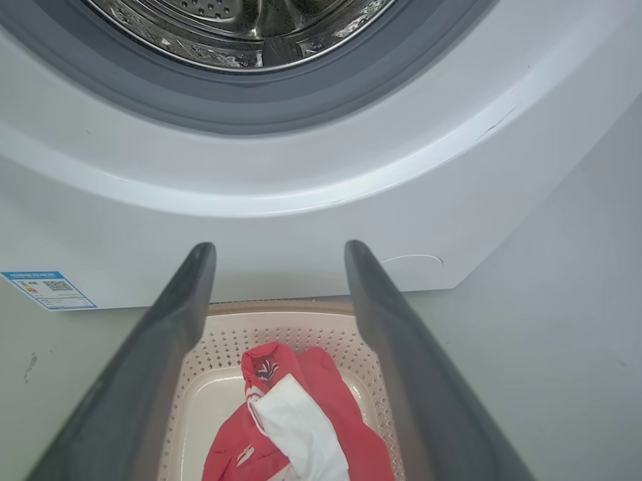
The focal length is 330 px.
Input: Give the depth of the spot at [307, 133] relative to the camera. (in millimetres)
Output: 268
Input: Under 100 mm from the camera, the spot at [320, 139]?
Output: No
Input: Find the distance between the spot at [136, 250] and the camera. (in millimetres)
Output: 334
Input: The spot at [17, 353] or the spot at [415, 55], which one's closer?
Output: spot at [415, 55]
Input: In this picture, how far from the camera is the spot at [29, 113]? (in millimetres)
Output: 213
Input: how far away is the spot at [507, 153] from the camera in this shot
(in millimetres)
Output: 291
Input: how far the spot at [320, 139] from the spot at [136, 250]
(in millimetres)
Output: 226
